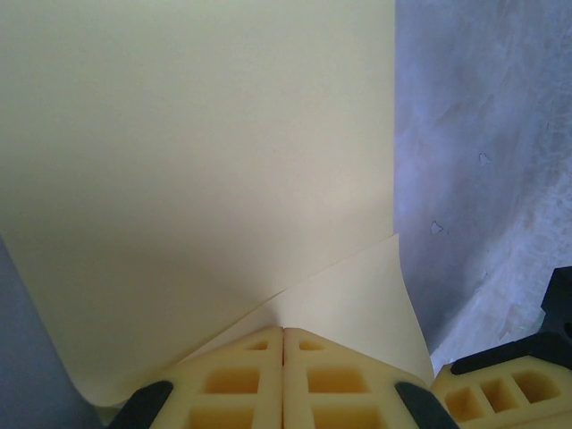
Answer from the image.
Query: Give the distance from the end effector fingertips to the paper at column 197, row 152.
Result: approx. 0.056 metres
